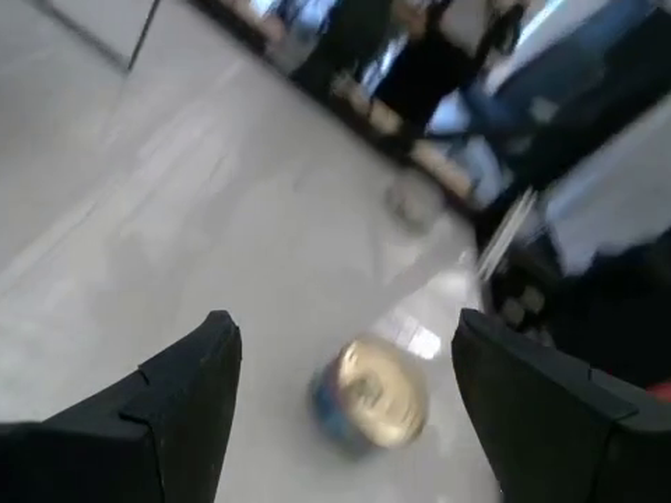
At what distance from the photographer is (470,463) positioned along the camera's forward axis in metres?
0.43

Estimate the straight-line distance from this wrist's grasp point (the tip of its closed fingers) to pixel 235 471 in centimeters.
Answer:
22.3

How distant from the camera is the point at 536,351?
83 millimetres

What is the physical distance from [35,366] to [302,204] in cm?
32.2

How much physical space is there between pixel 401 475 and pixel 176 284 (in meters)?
0.24

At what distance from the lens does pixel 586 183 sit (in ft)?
9.34

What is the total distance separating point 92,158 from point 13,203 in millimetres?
83

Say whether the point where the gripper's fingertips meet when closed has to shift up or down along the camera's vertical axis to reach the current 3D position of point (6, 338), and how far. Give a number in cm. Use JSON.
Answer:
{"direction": "down", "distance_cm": 3.0}

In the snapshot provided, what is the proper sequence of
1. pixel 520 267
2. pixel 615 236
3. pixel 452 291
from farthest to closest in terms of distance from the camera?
pixel 615 236
pixel 520 267
pixel 452 291

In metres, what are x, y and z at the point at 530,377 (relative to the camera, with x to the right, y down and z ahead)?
(0.032, 0.021, 0.076)

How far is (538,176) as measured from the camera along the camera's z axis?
2.363 ft

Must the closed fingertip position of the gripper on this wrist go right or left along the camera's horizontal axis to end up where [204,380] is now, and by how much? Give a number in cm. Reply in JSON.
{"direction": "left", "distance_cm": 2.5}

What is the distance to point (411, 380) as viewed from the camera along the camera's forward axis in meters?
0.38

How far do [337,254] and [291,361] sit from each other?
161mm

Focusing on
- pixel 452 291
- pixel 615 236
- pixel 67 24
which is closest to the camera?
pixel 67 24

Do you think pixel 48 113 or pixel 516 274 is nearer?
pixel 48 113

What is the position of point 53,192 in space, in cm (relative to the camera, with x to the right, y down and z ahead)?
(-20.8, -4.4, 31.9)

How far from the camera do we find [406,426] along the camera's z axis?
1.126 ft

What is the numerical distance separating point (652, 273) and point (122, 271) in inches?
31.12

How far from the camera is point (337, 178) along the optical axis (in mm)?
602

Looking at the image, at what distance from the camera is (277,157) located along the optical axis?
540 millimetres

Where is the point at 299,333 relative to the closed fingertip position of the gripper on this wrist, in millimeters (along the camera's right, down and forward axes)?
(-34, 51, 282)

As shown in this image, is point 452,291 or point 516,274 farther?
point 516,274

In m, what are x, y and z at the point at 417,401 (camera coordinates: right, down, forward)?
(0.065, 0.120, 0.366)

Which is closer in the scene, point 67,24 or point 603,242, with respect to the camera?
point 67,24

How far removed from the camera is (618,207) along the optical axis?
264.9 centimetres

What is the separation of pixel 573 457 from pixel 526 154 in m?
0.72
